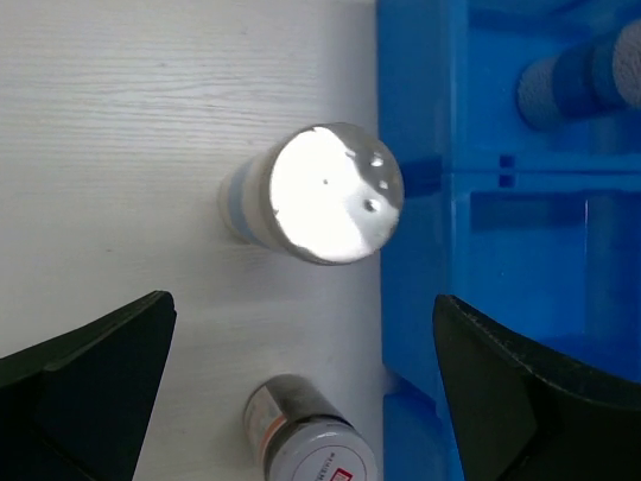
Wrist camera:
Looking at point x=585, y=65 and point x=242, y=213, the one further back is point x=585, y=65.
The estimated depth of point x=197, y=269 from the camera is 12.4 in.
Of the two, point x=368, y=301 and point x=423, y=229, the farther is point x=368, y=301.
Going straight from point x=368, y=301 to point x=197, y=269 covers 5.1 in.
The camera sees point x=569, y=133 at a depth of 16.0 in.
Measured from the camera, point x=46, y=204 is 11.1 in away.
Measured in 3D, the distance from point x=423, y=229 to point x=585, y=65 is 6.7 in.
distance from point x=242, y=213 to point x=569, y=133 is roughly 12.5 in
